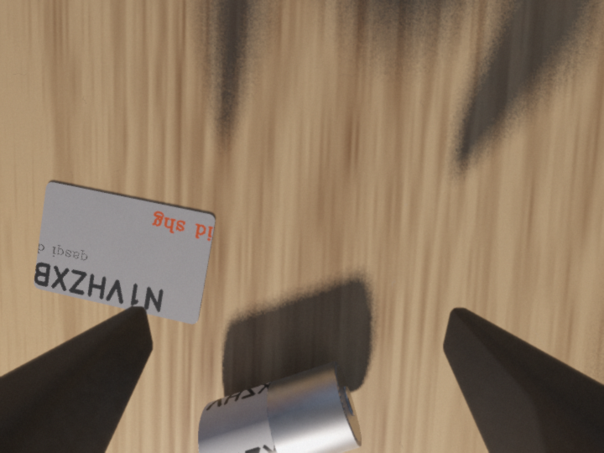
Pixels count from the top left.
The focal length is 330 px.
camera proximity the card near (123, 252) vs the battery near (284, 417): the battery
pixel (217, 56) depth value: 15cm
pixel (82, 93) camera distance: 16cm
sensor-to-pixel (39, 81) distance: 16cm
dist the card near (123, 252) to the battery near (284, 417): 11cm
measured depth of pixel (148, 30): 15cm
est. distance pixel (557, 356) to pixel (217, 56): 20cm
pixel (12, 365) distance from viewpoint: 17cm
